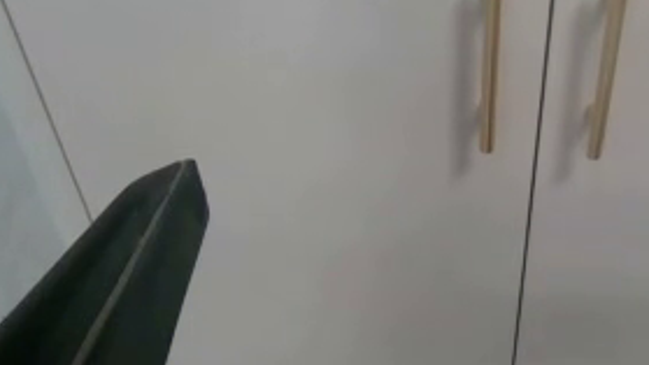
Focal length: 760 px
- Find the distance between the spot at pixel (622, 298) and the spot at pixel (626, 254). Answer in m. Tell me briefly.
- Somewhere around 0.059 meters.
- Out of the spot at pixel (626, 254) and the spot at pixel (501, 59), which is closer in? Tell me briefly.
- The spot at pixel (501, 59) is nearer the lens.
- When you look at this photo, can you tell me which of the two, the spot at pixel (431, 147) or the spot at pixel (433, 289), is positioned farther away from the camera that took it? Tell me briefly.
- The spot at pixel (433, 289) is deeper.
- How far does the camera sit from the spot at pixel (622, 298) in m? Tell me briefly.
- Depth: 0.668 meters.
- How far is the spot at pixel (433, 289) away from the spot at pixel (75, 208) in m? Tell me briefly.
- Straight line: 0.336 meters.
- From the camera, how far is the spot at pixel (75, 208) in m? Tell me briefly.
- About 0.726 meters.
